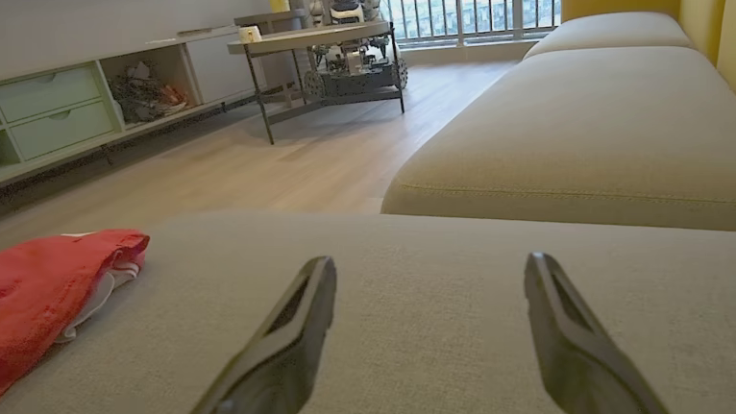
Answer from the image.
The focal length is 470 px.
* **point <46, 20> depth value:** 2.407 m
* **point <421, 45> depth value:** 4.263 m
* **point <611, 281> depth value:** 0.323 m
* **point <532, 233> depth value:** 0.421 m
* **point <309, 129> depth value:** 2.563 m
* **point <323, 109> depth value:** 2.974 m
